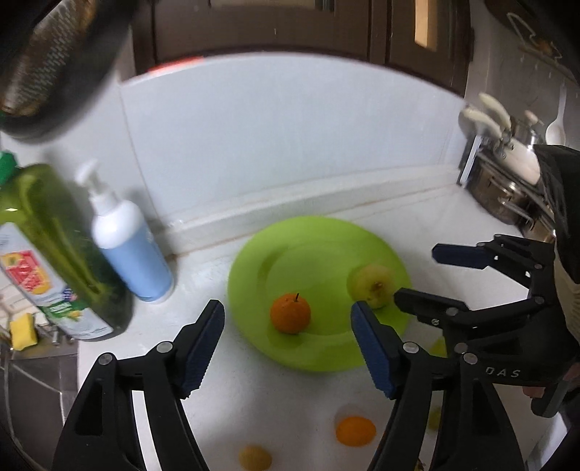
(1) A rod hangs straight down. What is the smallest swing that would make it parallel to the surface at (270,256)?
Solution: 63 degrees
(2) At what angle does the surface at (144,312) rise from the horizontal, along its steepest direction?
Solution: 0 degrees
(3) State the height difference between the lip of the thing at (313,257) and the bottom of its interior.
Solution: 0.6 inches
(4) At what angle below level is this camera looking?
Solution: 43 degrees
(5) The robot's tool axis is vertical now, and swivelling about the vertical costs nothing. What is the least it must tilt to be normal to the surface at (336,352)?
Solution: 18 degrees
